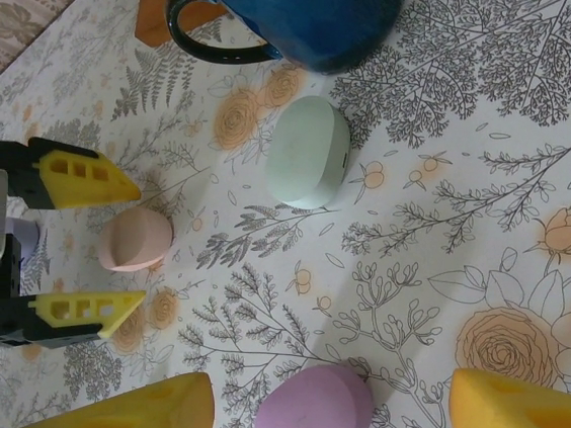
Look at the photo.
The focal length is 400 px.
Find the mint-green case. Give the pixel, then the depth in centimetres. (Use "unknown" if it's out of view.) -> [309, 152], 20.2 cm
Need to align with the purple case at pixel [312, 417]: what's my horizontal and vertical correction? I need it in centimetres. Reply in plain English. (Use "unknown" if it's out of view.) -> Translate 0.7 cm to the left and 7.2 cm down.
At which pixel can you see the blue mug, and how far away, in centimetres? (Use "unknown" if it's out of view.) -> [305, 28], 19.5 cm
